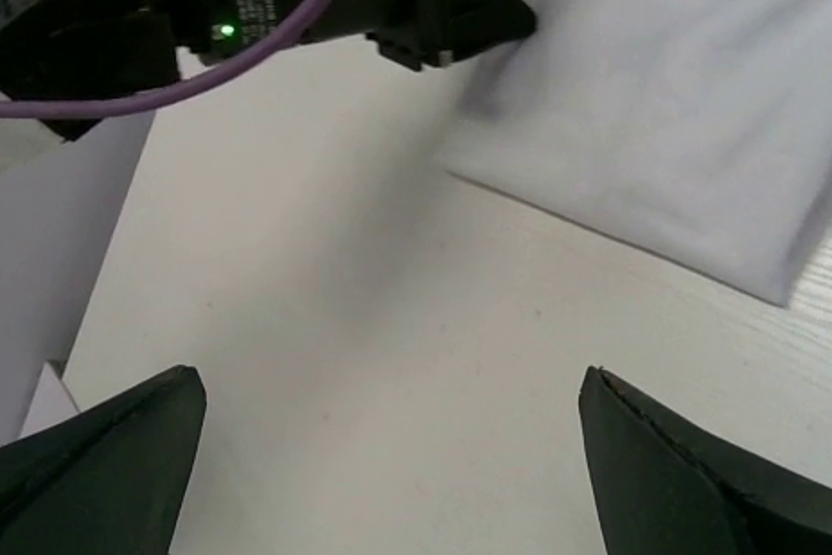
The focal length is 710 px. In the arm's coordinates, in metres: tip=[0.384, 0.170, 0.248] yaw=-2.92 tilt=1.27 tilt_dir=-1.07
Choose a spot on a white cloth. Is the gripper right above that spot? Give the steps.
White cloth: at (726, 6)
Going straight down, the gripper lands at: (747, 451)
Offset right in the image ≈ 0.018 m (as if seen from straight overhead; perspective puts the point's pixel left of the landing spot)
Offset up in the image ≈ 0.222 m
Image right, in the arm's axes = (cos(yaw), sin(yaw)) = (cos(-2.92), sin(-2.92)) = (-0.976, -0.220)
Image up, in the arm's axes = (-sin(yaw), cos(yaw)) = (0.220, -0.976)
Move = offset right × image right + offset up × image up = 0.018 × (-0.976, -0.220) + 0.222 × (0.220, -0.976) = (0.031, -0.221) m
Target = tip + move = (0.384, 0.170) + (0.031, -0.221) = (0.415, -0.051) m
Distance to move = √(0.031² + (-0.221)²) = 0.223 m
Lined up (within 0.02 m)? 0.223 ≥ 0.02, so no
